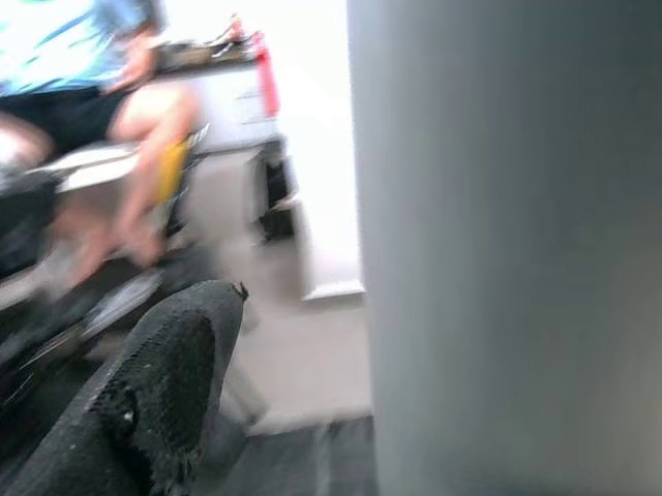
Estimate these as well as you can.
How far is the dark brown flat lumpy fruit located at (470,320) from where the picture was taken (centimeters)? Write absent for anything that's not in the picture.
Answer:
absent
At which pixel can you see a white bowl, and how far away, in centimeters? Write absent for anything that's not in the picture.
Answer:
absent
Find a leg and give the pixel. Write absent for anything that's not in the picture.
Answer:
(507,248)
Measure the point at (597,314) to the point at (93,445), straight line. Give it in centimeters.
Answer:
7.0 cm
